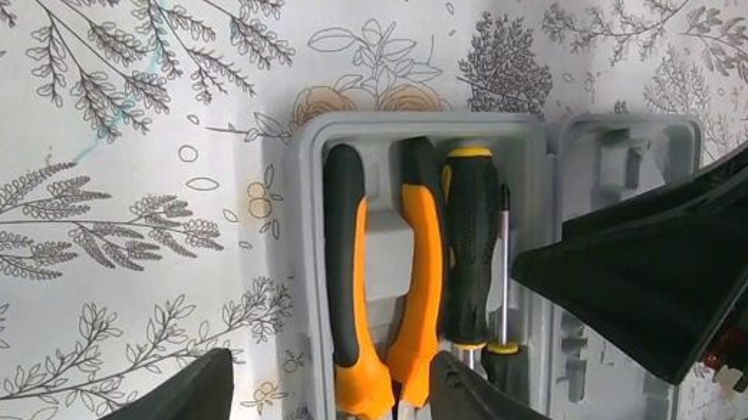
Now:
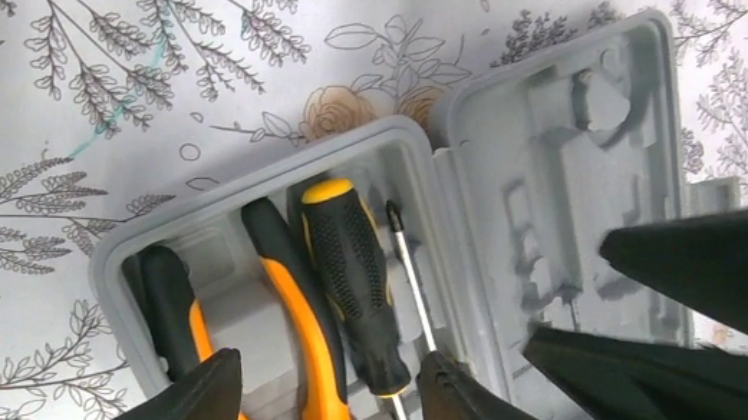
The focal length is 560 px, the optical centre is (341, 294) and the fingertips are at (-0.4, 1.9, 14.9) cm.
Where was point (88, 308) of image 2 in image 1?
[96, 312]
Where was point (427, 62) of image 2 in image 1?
[402, 62]
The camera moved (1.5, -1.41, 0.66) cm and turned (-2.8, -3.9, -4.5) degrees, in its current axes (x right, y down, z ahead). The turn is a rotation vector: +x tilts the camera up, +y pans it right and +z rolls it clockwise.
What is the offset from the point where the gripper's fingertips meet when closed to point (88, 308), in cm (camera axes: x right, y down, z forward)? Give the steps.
In image 1: (96, 312)
Lens distortion: small
With the camera's turn undone = (96, 312) rotated by (2.8, 3.9, 4.5) degrees = (140, 267)
Shift in x = 140 - 88 = 52 px
Pixels from centre = 140 - 341 = -201 px
Depth = (focal length * move right - pixels from centre * move ahead) / shift = (560 * 1.5 - (-201) * 0.66) / 52 = (840 - (-132.66)) / 52 = 972.66 / 52 = 18.7 cm
Right of the camera = (x - centre x) * depth / focal length = (88 - 341) * 18.7 / 560 = -8.4 cm
Down from the camera = (y - centre y) * depth / focal length = (308 - 294) * 18.7 / 560 = 0.5 cm
Offset = (right, down, depth) - fingertips = (-8.4, 0.5, 18.7) - (-0.4, 1.9, 14.9) = (-8.0, -1.4, 3.8) cm
Between the fingers? no
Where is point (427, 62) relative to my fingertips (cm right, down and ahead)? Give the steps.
In image 1: (402, 62)
Lens distortion: small
With the camera's turn undone = (402, 62) rotated by (2.8, 3.9, 4.5) degrees = (462, 34)
Shift in x = 462 - 427 = 35 px
Pixels from centre = 462 - 341 = 121 px
Depth = (focal length * move right - pixels from centre * move ahead) / shift = (560 * 1.5 - 121 * 0.66) / 35 = (840 - 79.86) / 35 = 760.14 / 35 = 21.7 cm
Right of the camera = (x - centre x) * depth / focal length = (427 - 341) * 21.7 / 560 = 3.3 cm
Down from the camera = (y - centre y) * depth / focal length = (62 - 294) * 21.7 / 560 = -9.0 cm
Offset = (right, down, depth) - fingertips = (3.3, -9.0, 21.7) - (-0.4, 1.9, 14.9) = (3.7, -10.9, 6.8) cm
Between the fingers? no
